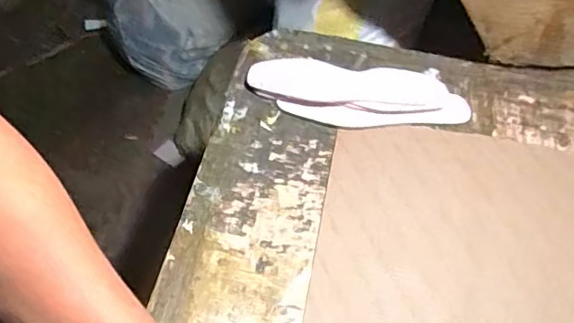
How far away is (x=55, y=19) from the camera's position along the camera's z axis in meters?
1.807

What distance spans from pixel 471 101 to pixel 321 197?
10.23 inches

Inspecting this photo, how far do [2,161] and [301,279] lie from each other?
0.321 metres

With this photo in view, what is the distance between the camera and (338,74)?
0.710 meters

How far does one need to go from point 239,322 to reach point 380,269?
0.161m

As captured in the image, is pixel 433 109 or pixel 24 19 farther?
pixel 24 19

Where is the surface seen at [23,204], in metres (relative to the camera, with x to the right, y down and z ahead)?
(-0.169, 0.028, 0.345)

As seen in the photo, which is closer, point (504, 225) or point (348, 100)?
point (504, 225)

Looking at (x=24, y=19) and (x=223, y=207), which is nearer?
(x=223, y=207)

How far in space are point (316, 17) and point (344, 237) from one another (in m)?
0.555

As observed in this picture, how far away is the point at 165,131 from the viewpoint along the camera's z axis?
5.009ft

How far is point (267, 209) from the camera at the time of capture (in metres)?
0.612

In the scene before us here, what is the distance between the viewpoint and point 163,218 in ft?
4.521

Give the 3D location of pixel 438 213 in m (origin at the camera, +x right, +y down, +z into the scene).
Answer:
(0.174, 0.059, 0.618)

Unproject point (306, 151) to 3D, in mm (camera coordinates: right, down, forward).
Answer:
(24, -12, 659)

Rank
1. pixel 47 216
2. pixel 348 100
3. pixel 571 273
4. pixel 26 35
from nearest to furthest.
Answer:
pixel 47 216 < pixel 571 273 < pixel 348 100 < pixel 26 35

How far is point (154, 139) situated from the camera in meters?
1.526

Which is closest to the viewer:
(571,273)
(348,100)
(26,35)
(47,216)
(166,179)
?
(47,216)

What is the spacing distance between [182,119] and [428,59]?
89.4cm

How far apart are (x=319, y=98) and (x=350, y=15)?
0.394m

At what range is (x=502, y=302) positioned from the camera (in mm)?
560

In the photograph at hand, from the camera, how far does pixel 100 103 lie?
1623 millimetres

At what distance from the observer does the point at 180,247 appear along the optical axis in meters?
0.580
